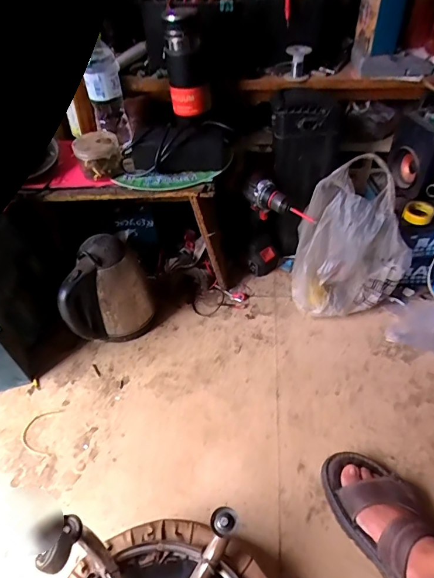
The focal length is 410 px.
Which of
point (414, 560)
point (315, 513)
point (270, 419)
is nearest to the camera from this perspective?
point (414, 560)

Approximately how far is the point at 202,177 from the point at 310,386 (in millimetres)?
468

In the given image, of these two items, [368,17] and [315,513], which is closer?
[315,513]

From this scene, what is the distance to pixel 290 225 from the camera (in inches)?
38.97

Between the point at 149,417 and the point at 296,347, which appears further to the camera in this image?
the point at 296,347

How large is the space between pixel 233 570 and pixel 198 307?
1.803 feet

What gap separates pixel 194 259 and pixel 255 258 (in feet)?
0.47

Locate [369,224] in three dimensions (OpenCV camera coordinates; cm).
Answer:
(28.8, -12.2, 77.7)

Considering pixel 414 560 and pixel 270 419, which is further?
pixel 270 419

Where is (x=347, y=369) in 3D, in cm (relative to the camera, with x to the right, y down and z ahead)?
(26.5, 16.5, 82.6)

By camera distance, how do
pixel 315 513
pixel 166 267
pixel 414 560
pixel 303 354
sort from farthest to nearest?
1. pixel 166 267
2. pixel 303 354
3. pixel 315 513
4. pixel 414 560

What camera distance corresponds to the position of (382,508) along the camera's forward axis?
58.8cm

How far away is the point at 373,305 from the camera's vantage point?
3.002ft

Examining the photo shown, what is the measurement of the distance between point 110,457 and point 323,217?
612mm

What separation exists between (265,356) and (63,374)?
42.9 centimetres

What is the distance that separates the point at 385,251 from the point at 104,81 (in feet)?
2.08

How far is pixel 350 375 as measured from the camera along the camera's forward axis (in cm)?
81.7

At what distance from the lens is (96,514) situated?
0.67m

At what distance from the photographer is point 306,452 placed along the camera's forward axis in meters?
0.72

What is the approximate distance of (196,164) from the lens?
0.81 metres

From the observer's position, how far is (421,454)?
70.9cm

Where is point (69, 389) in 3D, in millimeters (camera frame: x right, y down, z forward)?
(-302, 207, 834)

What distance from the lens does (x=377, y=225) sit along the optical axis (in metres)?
0.78
